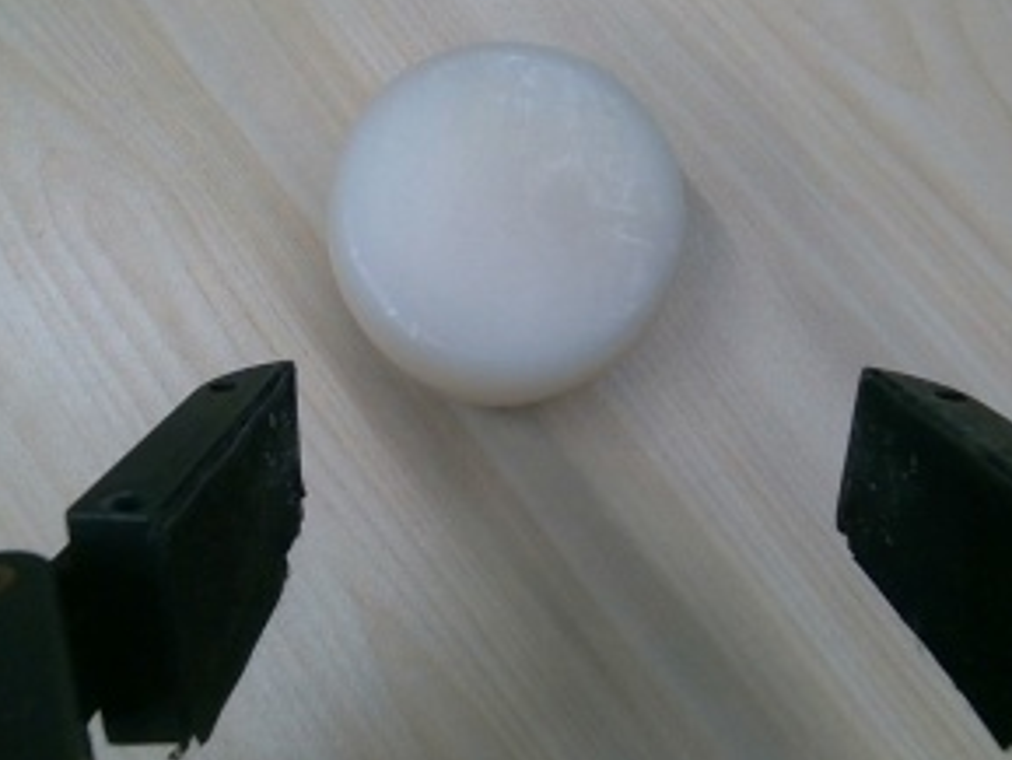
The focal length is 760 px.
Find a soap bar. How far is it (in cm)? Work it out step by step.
Position in the image: (509, 222)
Edges: (379, 96), (630, 346)
Apparent size = √((630 − 379)² + (346 − 96)²) = 354 px
Actual size ≈ 6.4 cm
Depth = focal length × actual size ÷ apparent size = 760 × 6.4 ÷ 354 = 13.7 cm
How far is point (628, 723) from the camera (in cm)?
15.8
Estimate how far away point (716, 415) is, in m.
0.165
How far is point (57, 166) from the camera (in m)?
0.167
